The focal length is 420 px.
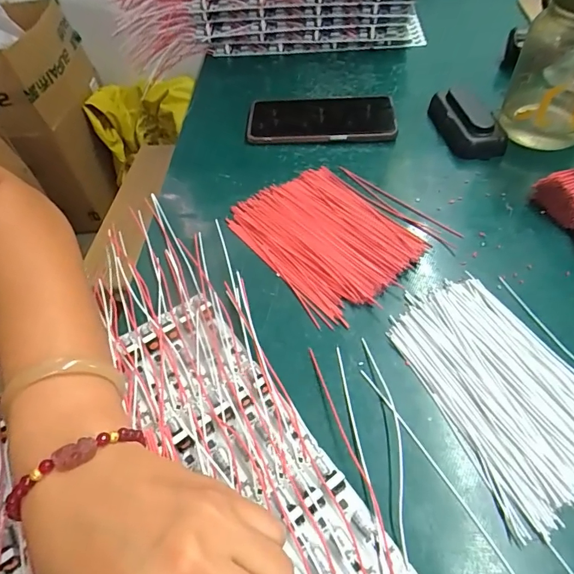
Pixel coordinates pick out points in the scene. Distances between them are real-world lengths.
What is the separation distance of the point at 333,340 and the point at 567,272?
193mm

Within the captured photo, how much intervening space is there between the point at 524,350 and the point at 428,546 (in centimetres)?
14.2

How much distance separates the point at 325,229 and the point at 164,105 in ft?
3.60

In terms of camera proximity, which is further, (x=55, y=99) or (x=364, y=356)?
(x=55, y=99)

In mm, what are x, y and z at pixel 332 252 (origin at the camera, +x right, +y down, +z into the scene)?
(39, -29, 356)

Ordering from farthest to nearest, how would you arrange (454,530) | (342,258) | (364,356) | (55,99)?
1. (55,99)
2. (342,258)
3. (364,356)
4. (454,530)

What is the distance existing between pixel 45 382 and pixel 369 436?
0.19 m

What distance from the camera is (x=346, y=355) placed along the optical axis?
303 millimetres

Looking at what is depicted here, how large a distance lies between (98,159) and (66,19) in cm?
40.2

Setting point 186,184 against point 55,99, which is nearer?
point 186,184

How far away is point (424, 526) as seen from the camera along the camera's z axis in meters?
0.24

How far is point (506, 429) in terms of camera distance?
260 millimetres

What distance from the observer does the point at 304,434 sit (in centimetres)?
26.8

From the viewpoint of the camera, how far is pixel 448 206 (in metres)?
0.39

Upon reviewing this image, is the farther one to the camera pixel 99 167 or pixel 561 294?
pixel 99 167

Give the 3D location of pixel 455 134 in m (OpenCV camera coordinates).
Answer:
(0.176, -0.159, 0.438)

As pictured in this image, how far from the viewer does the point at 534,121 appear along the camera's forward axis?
1.379 ft

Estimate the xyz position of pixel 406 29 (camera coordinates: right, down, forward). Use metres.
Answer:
(0.158, -0.340, 0.554)

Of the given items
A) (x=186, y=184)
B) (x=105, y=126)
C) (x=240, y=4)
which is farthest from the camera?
(x=105, y=126)

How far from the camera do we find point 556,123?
41.3 cm

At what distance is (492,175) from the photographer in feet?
1.34

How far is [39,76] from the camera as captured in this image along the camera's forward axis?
108.1cm

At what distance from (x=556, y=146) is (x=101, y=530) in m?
0.49
